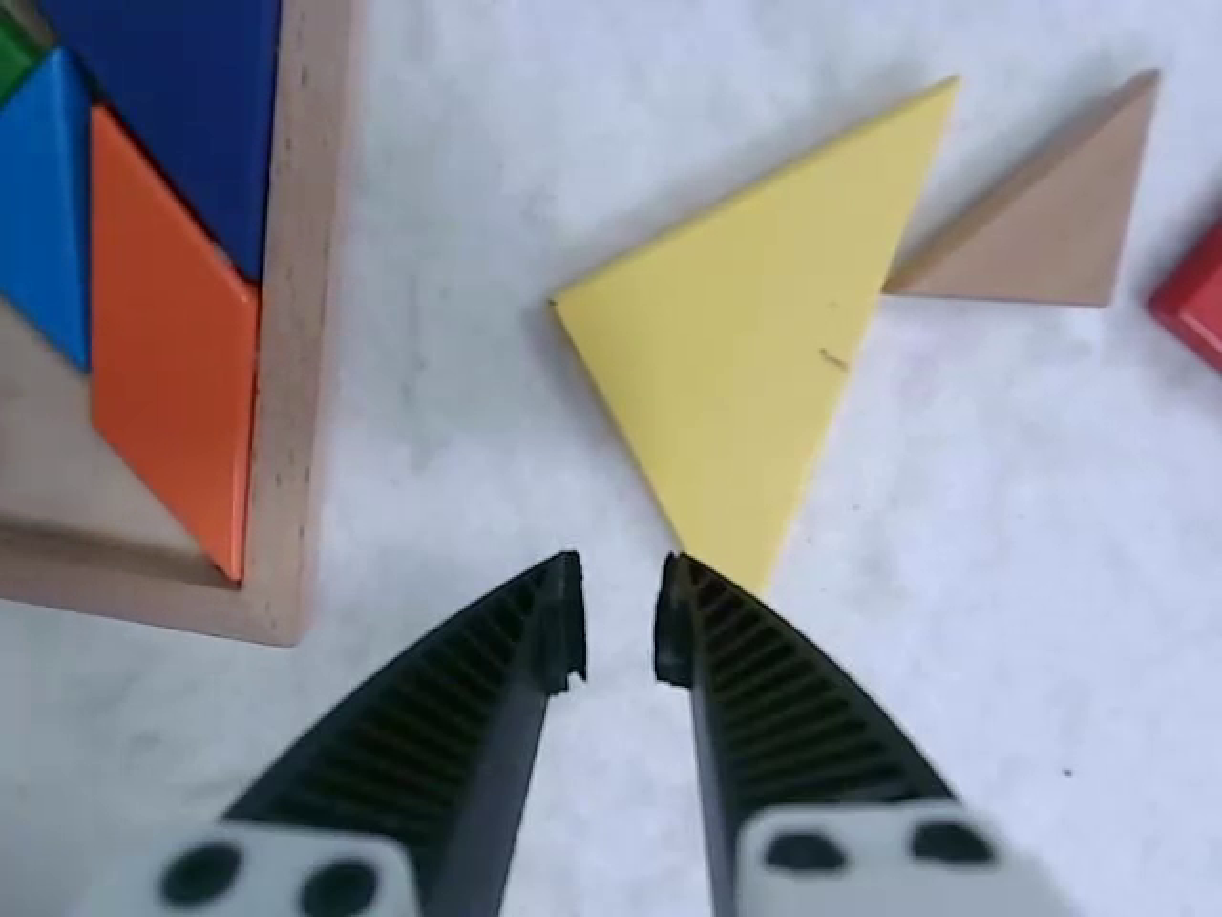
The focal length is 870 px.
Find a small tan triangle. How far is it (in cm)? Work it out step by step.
Position in the image: (1049, 218)
Endpoints: (1012, 170), (1112, 290)
Size in the image = √((1112 - 1012)² + (290 - 170)²) = 156 px
Real size ≈ 2.3 cm
Depth = focal length · real size / size in the image = 870 · 2.3 / 156 = 12.8 cm
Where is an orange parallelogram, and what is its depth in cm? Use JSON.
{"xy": [163, 365], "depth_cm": 14.0}
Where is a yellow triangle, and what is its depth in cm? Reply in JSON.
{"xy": [755, 373], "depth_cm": 13.5}
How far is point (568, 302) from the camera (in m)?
0.132
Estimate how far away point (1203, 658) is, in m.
0.153
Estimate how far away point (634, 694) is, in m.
0.159
